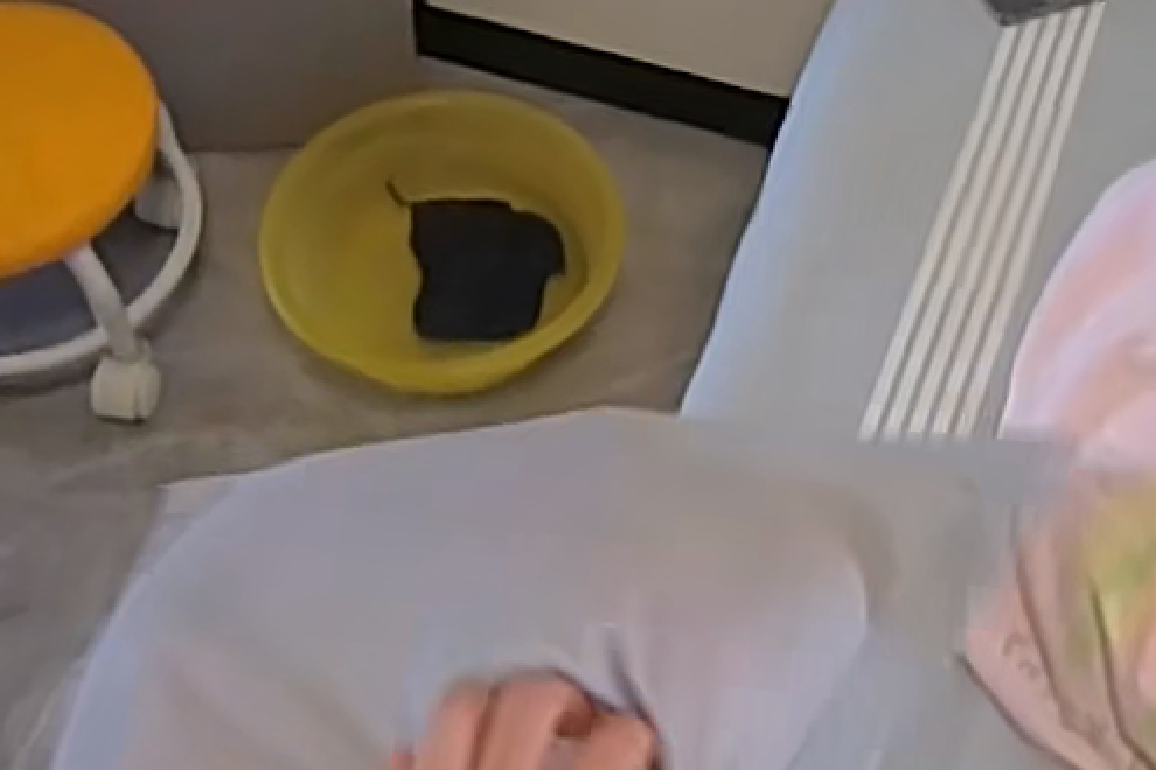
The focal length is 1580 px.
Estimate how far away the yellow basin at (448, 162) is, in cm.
134.0
